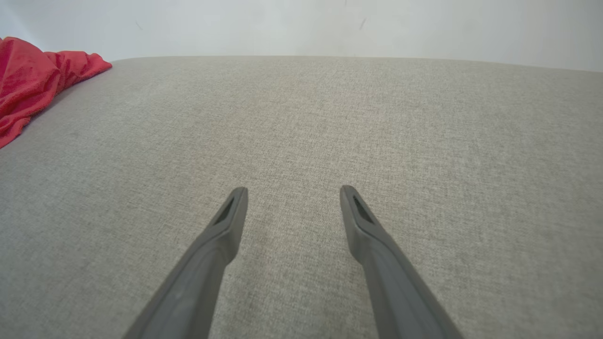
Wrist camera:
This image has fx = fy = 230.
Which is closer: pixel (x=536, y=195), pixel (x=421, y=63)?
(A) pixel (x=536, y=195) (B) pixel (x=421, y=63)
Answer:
A
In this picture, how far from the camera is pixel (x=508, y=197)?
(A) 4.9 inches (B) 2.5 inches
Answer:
A
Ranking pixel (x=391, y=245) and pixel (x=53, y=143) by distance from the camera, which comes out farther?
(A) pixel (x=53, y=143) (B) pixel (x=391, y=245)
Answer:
A
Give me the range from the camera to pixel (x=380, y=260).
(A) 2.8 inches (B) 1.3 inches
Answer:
A
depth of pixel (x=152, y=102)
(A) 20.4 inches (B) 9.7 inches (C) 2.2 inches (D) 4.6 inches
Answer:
B
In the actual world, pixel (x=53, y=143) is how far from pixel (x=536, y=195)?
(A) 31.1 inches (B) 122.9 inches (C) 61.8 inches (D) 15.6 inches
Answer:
D
